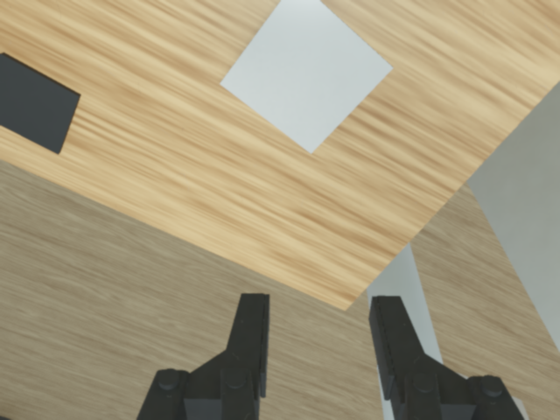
Looking at this photo, what's the depth of the tile located at 305,71? [centimetres]
Answer:
approx. 30.0cm
I'd like to know how much farther pixel 346,392 is than pixel 502,286 from where the camera is. [centimetres]
Answer:
approx. 38.7cm
closer to camera: pixel 507,383 or pixel 94,101?
Answer:
pixel 94,101
Calculate the distance from the tile located at 305,71 to pixel 502,286. [centimetres]
Answer:
approx. 143.0cm
For pixel 450,317 and pixel 119,84, which is farther from the camera?
Answer:
pixel 450,317
Quick one: depth of pixel 416,44? [centimetres]
Answer:
approx. 28.8cm
